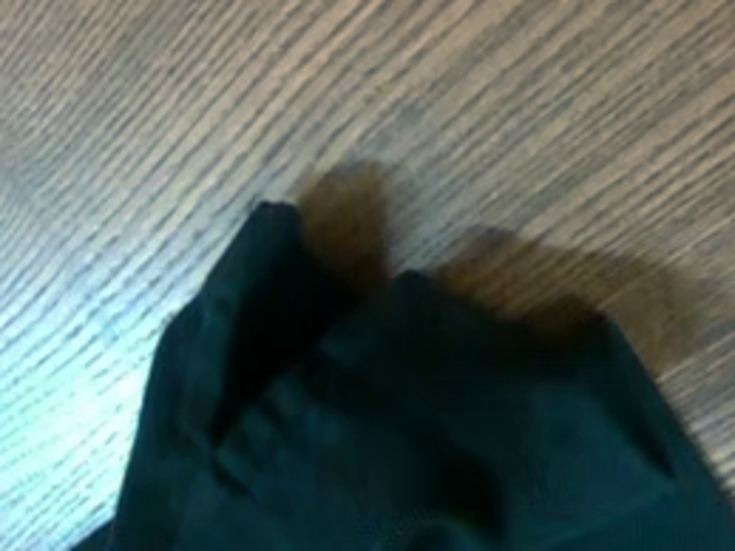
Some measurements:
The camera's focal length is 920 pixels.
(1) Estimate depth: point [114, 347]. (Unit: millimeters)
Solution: 207 millimeters
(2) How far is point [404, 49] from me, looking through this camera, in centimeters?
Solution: 16.5 centimeters
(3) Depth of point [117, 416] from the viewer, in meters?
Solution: 0.210 meters
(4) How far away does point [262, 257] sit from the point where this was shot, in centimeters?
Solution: 17.3 centimeters
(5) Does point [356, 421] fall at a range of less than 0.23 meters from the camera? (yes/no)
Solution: yes
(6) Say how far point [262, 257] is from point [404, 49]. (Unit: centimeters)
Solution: 4.6 centimeters
